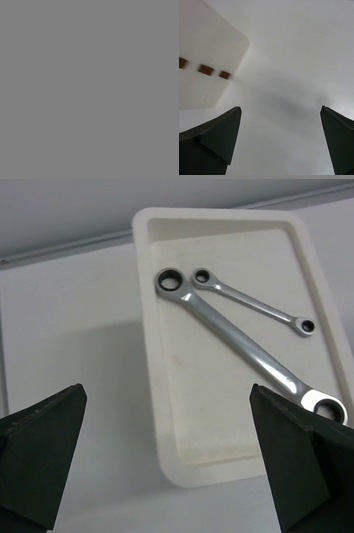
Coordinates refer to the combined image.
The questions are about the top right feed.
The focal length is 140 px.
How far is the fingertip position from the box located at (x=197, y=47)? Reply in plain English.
Something like 27.7 cm.
